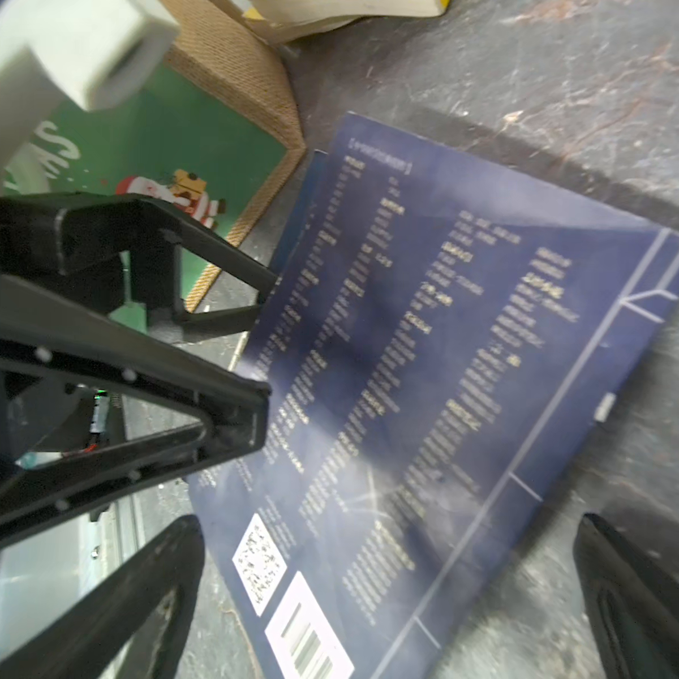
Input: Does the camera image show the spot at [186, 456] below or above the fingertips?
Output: above
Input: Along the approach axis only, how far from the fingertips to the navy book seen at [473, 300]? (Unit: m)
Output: 0.043m
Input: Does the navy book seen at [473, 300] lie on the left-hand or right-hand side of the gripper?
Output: right
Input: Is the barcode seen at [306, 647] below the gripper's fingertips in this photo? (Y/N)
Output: Y
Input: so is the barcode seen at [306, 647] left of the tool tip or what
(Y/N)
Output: Y
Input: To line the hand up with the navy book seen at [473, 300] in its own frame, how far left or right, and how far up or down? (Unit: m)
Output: 0.024m to the right; 0.044m up
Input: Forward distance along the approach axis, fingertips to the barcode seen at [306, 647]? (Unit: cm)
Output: 0.9cm
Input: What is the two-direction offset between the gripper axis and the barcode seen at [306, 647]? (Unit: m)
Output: 0.030m to the left; 0.064m down
